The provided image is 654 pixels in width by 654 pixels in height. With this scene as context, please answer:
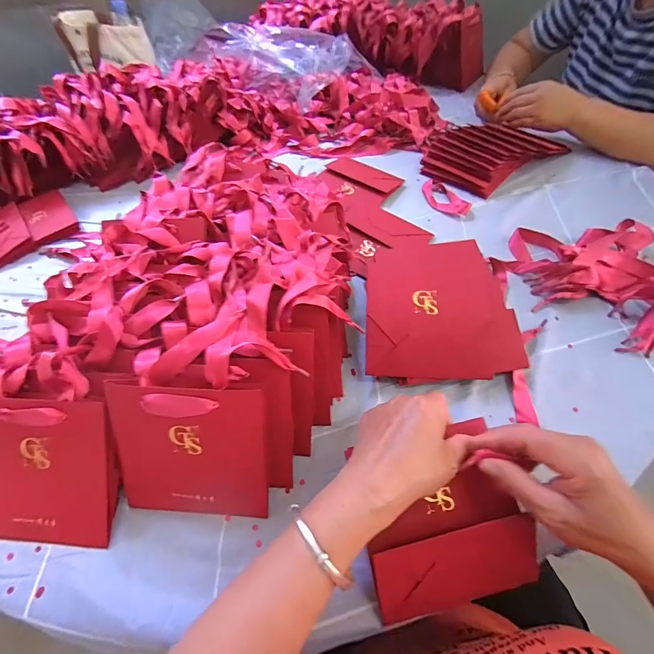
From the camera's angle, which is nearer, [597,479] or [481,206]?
[597,479]

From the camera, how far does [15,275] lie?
540mm

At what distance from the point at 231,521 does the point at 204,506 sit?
30 mm

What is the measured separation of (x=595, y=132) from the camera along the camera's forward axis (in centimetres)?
66.1

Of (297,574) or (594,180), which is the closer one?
(297,574)

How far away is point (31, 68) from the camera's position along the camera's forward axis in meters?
1.166

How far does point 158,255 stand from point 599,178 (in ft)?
2.515

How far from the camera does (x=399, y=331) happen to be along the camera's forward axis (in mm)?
376

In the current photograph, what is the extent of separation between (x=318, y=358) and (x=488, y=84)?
80.2 centimetres

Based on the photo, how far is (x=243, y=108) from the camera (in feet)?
2.349

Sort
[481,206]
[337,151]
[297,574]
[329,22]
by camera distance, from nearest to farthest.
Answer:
[297,574] < [481,206] < [337,151] < [329,22]

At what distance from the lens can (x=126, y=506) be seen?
330mm

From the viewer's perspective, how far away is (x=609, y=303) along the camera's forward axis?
17.56 inches

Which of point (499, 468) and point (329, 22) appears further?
point (329, 22)

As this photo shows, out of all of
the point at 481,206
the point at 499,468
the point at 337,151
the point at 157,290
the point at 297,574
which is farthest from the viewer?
the point at 337,151

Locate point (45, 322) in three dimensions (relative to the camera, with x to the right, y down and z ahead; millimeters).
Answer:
(-292, -5, 344)

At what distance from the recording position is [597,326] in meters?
0.428

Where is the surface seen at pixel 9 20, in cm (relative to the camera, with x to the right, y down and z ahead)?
(-105.4, -101.8, 110.3)

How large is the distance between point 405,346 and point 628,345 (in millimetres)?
289

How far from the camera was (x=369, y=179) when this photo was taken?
0.636 meters

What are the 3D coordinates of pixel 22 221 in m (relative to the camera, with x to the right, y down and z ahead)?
(-0.548, -0.190, 0.598)

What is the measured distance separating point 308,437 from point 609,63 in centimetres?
106.8

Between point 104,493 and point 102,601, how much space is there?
0.283ft
